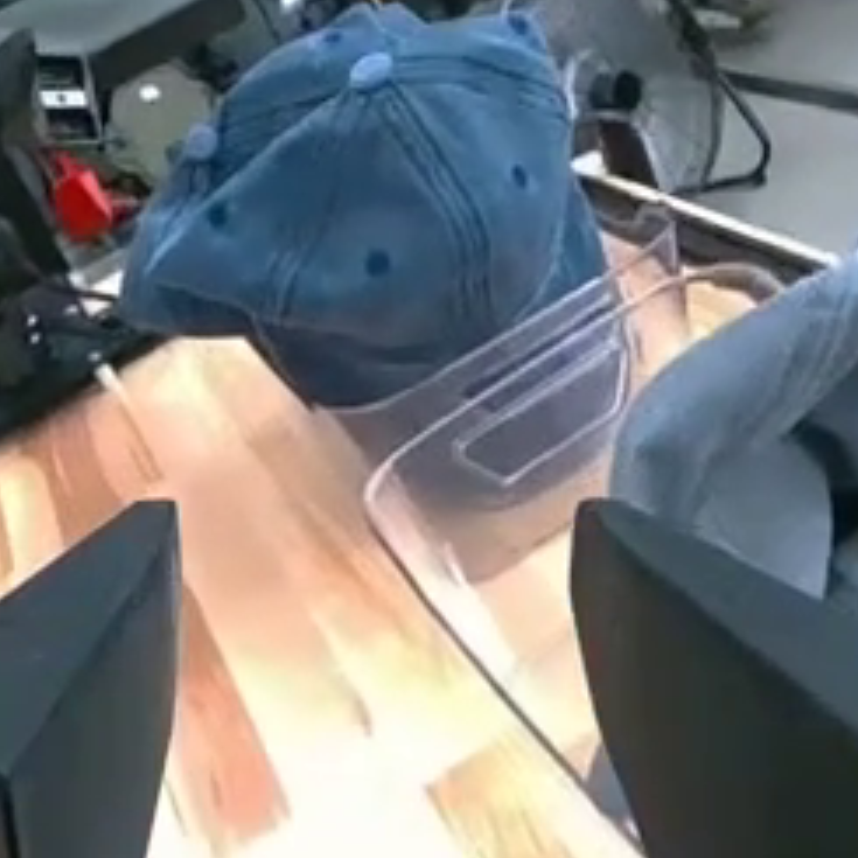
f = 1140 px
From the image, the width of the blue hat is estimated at 8 inches.
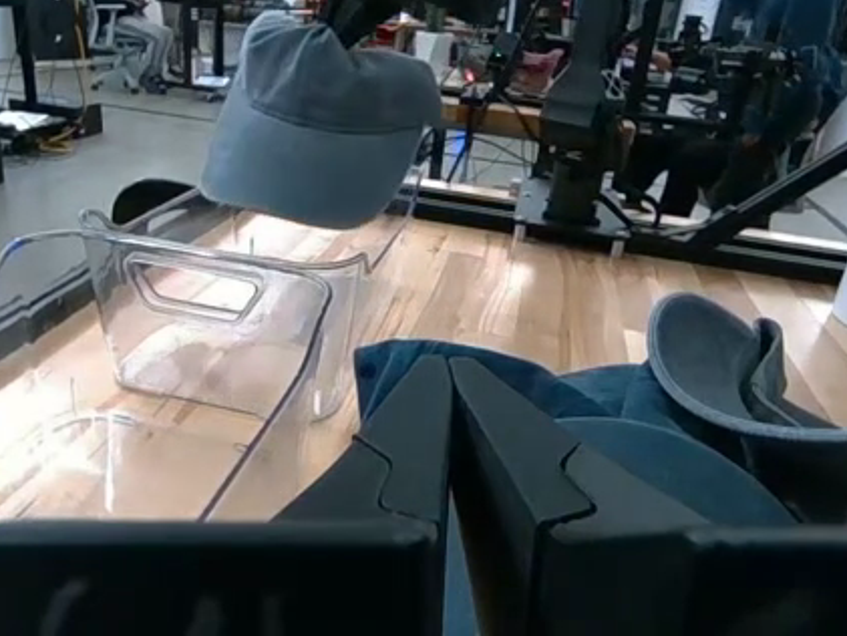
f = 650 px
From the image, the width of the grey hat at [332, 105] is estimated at 6 inches.
